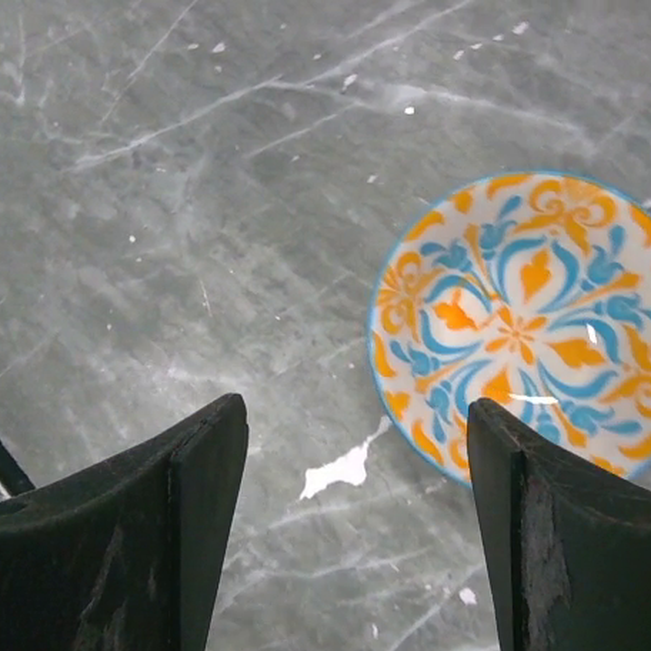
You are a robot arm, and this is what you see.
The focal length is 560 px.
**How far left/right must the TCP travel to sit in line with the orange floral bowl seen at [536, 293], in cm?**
About 7.2 centimetres right, I think.

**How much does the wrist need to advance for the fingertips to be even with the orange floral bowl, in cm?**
Approximately 9.0 centimetres.

